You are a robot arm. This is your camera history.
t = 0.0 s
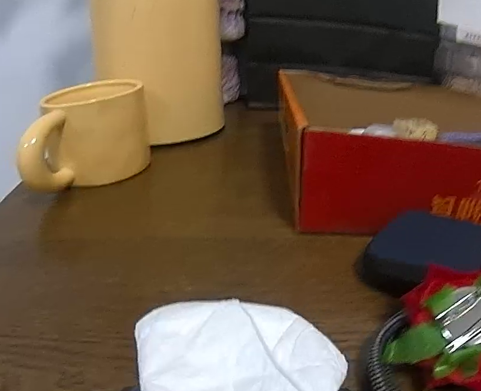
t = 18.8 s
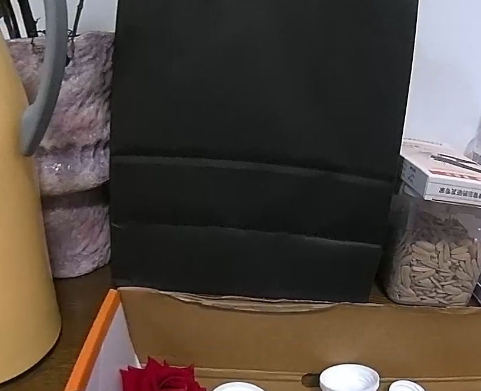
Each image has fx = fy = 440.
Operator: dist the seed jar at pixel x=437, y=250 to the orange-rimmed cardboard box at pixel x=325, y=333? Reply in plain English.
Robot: It's about 17.7 cm.
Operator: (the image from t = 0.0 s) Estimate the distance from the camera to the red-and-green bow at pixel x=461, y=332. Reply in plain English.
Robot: That's 15.8 cm.
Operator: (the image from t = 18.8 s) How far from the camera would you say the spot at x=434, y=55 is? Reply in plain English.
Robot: Estimated at 45.9 cm.
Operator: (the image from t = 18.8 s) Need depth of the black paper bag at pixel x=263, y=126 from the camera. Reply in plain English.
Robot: 38.0 cm or so.
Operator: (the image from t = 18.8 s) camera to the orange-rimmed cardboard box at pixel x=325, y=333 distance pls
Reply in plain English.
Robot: The orange-rimmed cardboard box at pixel x=325, y=333 sits about 29.0 cm away.
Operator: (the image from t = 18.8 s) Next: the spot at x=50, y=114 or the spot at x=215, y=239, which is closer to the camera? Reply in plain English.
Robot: The spot at x=50, y=114 is nearer.
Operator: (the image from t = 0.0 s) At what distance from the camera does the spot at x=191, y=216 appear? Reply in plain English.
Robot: It's about 31.6 cm away.
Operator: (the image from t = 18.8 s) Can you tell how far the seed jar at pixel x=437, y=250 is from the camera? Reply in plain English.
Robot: I'd say 39.7 cm.
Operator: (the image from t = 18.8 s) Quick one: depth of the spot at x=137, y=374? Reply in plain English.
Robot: The depth is 24.8 cm.
